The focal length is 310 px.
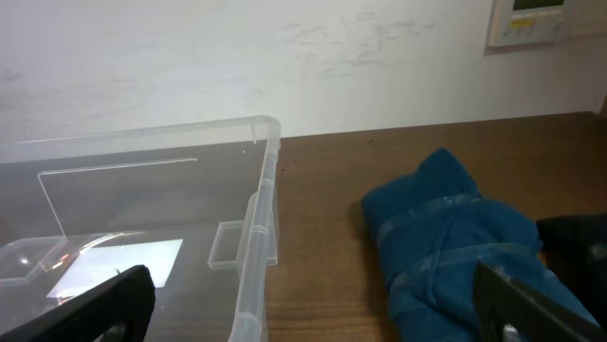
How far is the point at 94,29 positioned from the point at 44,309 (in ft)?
1.495

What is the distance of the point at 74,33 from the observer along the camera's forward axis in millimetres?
533

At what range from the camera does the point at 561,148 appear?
48.5 centimetres

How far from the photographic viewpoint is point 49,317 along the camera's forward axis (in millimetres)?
62

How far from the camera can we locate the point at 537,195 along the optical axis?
389 mm

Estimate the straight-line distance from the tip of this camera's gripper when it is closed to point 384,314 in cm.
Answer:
20.9

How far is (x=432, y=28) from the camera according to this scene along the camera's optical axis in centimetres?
52.9

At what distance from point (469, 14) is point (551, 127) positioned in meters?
0.254

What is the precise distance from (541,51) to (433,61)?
190mm

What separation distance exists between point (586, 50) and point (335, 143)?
0.476 metres

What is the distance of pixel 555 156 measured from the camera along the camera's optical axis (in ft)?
1.534

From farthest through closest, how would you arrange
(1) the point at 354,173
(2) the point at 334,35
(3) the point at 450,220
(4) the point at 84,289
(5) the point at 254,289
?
(2) the point at 334,35 > (1) the point at 354,173 > (4) the point at 84,289 > (3) the point at 450,220 > (5) the point at 254,289

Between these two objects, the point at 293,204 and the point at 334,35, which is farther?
the point at 334,35

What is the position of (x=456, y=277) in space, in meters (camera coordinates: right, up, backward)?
(0.119, -0.082, -0.233)

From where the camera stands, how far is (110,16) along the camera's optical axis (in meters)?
0.520

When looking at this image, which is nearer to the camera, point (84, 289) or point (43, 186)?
point (84, 289)

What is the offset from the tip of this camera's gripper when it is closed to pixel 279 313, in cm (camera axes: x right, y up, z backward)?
(-1.9, -9.5, -18.3)

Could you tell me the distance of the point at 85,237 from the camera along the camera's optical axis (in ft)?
1.300

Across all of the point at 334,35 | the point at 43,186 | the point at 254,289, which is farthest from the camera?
the point at 334,35

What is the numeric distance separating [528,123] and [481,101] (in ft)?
0.314

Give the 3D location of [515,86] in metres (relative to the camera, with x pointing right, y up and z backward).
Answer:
(0.408, 0.157, -0.578)

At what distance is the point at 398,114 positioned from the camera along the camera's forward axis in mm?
605

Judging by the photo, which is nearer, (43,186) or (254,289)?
(254,289)

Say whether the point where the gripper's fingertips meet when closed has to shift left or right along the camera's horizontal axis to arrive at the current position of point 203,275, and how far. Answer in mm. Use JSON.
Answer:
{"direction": "left", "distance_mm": 102}

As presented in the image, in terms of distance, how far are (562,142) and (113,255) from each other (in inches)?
27.08

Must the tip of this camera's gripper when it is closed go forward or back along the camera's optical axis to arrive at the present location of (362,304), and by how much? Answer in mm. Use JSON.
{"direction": "forward", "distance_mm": 183}

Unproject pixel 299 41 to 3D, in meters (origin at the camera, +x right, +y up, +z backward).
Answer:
(-0.003, 0.226, -0.541)
